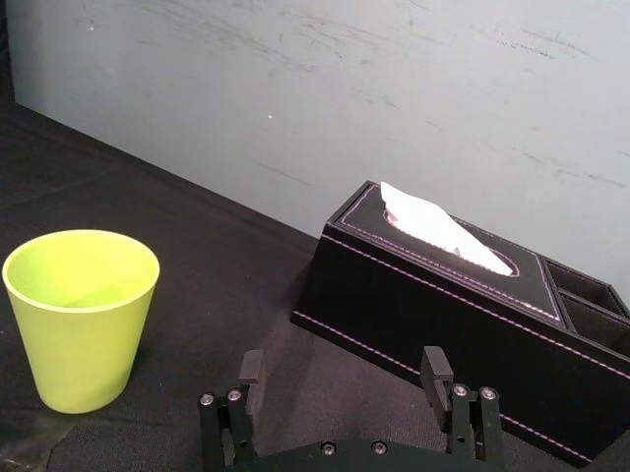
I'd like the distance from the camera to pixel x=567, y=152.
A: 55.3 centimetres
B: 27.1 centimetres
A
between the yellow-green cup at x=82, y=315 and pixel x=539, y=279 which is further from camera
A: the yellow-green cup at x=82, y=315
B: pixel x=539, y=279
B
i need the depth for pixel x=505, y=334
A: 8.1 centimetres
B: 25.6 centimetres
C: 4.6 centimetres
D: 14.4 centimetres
B
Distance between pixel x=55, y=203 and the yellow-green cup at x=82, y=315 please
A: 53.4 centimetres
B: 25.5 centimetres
B
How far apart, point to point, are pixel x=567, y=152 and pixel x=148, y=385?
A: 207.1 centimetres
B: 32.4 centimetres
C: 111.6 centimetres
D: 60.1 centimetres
D
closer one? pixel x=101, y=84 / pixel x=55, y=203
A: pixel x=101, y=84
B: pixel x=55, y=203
B
